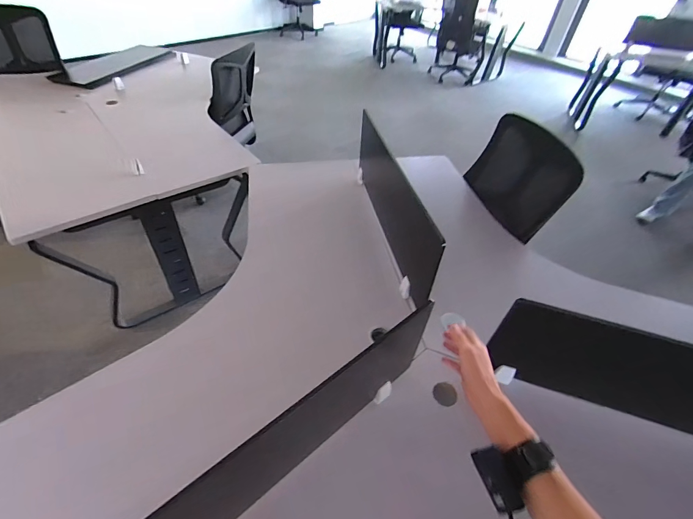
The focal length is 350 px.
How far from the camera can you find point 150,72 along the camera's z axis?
2.234 metres

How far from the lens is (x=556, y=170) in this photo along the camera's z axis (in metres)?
1.248

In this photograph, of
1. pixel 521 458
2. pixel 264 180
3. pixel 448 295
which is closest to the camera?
pixel 521 458

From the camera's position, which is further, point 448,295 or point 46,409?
point 448,295

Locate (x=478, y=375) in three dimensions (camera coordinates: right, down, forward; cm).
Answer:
(19.0, 16.7, 49.9)

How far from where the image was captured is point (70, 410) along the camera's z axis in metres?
0.695

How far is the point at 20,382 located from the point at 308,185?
56.57 inches

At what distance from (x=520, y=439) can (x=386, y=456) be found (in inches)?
12.60

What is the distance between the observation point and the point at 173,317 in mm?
1756

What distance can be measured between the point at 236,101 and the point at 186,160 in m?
0.834

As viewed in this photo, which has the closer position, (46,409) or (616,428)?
(46,409)

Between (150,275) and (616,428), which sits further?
(150,275)

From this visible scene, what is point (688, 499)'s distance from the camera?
2.774 feet

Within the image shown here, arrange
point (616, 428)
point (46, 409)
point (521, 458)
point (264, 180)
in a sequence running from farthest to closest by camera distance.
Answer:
point (264, 180) > point (616, 428) > point (46, 409) > point (521, 458)

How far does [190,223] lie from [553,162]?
2.209m

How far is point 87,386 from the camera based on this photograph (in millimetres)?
719

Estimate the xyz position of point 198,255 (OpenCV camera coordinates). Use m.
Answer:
(-0.899, -0.024, 2.105)

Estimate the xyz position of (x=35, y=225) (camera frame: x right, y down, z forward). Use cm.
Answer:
(-105.1, -11.4, 117.1)

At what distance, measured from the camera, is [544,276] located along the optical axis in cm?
131.3

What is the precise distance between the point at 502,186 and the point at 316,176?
0.808 metres

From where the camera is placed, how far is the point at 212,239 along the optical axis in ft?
7.186

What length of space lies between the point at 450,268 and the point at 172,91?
201.8 cm

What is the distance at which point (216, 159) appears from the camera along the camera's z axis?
156.6 centimetres
